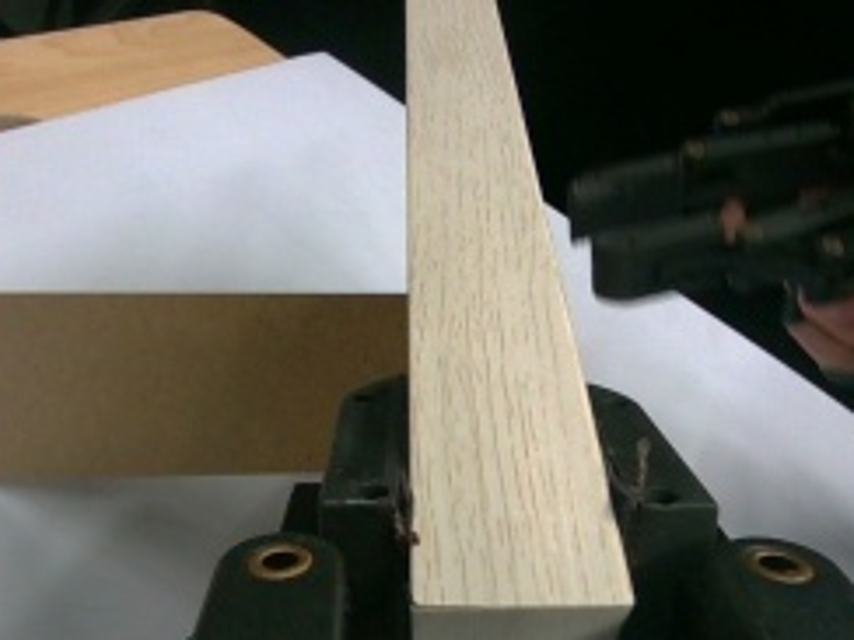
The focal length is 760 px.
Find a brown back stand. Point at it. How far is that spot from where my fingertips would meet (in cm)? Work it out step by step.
Where the fingertips would meet: at (481, 433), depth ~ 11.2 cm
Brown back stand: at (145, 382), depth ~ 23.1 cm
Forward = object depth - fingertip depth = 23.1 - 11.2 = 11.9 cm
Right of the fingertips ~ -9.2 cm
Down from the fingertips ~ -1.3 cm
Straight-line distance = sqrt(forward**2 + right**2 + down**2) = sqrt(11.9**2 + (-9.2)**2 + (-1.3)**2) = 15.1 cm
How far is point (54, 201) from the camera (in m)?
0.35
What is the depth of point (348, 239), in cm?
42.2
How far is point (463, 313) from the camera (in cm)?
9.7
